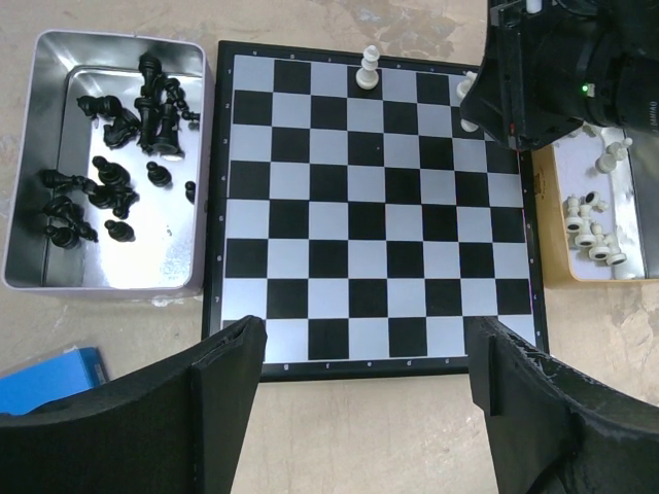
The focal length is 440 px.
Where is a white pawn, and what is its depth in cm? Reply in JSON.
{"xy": [365, 76], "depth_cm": 38.2}
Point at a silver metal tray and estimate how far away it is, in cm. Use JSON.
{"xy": [87, 62], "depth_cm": 35.1}
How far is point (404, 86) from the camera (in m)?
0.399
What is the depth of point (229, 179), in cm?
35.2
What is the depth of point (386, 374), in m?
0.347
